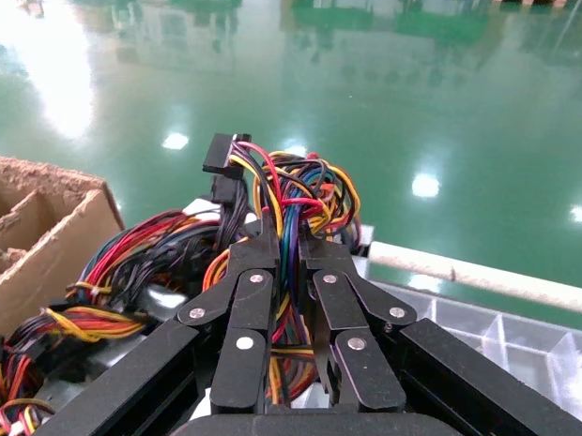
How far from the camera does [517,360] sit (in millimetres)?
481

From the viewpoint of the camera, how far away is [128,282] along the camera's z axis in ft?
1.07

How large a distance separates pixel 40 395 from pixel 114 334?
6.4cm

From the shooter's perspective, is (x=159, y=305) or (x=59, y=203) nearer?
(x=159, y=305)

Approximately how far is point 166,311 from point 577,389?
0.42 m

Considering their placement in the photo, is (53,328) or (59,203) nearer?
(53,328)

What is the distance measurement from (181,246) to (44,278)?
134mm

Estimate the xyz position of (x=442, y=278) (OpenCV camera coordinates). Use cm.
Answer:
(17.9, 7.2, 50.2)

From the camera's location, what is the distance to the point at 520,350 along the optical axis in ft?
1.61

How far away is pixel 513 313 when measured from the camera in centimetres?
48.7

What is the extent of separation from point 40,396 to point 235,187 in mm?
207

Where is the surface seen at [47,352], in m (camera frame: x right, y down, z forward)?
(-0.176, 0.097, 0.279)

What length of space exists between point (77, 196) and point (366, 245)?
1.012 ft

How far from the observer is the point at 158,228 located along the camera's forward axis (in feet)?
1.19

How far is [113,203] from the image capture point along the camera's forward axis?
0.44 m

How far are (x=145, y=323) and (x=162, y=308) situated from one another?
2.0 centimetres

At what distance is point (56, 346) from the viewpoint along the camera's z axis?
0.932 ft

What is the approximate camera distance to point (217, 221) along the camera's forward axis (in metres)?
0.36

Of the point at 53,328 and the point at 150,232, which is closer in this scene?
the point at 53,328

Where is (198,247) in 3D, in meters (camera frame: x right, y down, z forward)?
(-0.075, 0.024, 0.327)

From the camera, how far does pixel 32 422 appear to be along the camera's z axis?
0.659 feet
